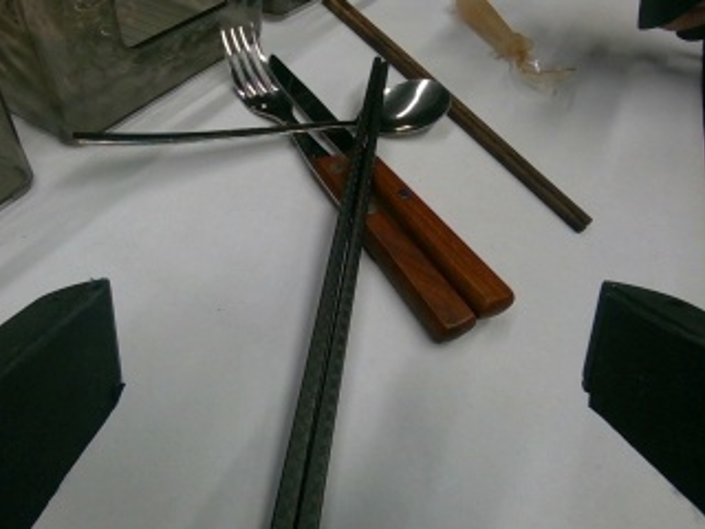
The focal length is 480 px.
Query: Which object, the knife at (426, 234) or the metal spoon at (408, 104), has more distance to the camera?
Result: The metal spoon
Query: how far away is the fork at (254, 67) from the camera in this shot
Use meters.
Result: 0.258 meters
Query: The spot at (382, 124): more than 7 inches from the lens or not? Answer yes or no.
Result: Yes
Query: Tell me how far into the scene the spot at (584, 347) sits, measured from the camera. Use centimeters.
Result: 18.3 centimeters
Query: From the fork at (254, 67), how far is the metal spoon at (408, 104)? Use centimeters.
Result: 8.7 centimeters
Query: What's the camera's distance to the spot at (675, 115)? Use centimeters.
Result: 31.5 centimeters
